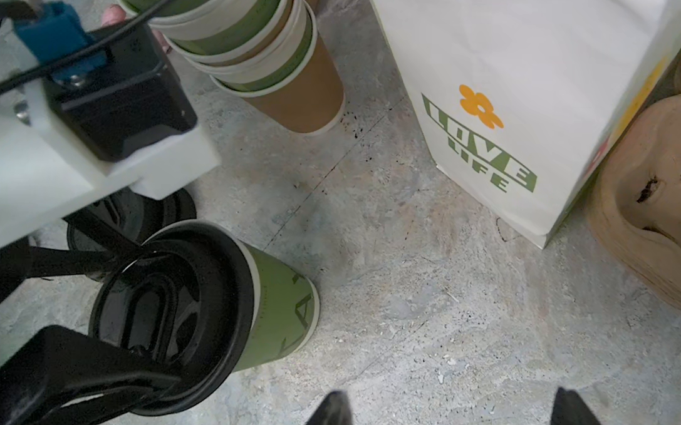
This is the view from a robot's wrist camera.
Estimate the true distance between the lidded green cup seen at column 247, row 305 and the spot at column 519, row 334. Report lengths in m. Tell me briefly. I'd say 0.182 m.
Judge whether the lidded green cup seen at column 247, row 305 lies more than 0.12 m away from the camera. yep
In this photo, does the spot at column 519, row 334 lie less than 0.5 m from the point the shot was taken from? yep
